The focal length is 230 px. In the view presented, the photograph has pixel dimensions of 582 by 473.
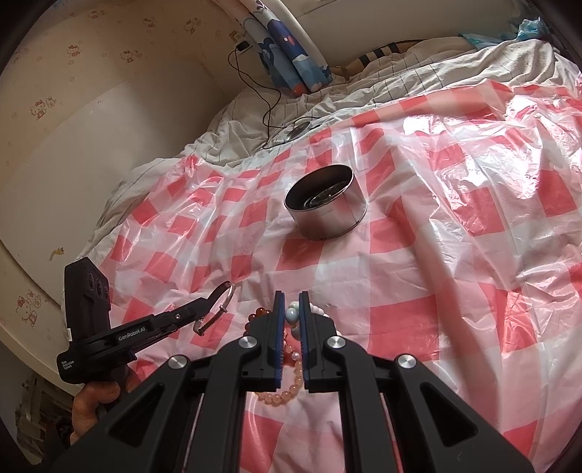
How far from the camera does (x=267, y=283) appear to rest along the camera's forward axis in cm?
26.3

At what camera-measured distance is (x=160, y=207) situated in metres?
0.468

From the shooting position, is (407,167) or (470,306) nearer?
(470,306)

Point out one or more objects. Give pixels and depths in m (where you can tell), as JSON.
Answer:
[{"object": "red-and-white checked plastic sheet", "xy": [456, 255], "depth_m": 0.133}, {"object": "white bead bracelet", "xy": [291, 315]}, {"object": "thin copper-coloured bangle", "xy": [230, 294]}, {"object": "round metal tin", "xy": [331, 218], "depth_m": 0.253}, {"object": "blue cushion", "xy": [291, 46]}]

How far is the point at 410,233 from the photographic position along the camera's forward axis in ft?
0.626

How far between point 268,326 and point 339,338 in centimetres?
3.1

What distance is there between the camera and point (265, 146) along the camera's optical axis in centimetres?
76.2

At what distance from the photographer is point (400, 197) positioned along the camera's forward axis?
21.3 cm

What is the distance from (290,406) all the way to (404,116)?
475 mm

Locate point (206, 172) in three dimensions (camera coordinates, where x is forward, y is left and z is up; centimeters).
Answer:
(59.3, 23.9, 18.3)

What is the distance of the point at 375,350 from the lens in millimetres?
147

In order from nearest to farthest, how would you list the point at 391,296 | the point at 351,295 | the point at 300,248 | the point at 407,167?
the point at 391,296 < the point at 351,295 < the point at 407,167 < the point at 300,248

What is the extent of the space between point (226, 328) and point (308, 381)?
0.218 metres

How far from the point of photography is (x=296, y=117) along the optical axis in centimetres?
76.2

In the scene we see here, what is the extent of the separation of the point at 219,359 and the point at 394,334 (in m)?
0.135

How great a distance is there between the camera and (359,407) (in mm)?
45

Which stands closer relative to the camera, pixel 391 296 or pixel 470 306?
pixel 470 306

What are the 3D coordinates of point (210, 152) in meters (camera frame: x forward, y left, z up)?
(0.705, 0.277, 0.289)
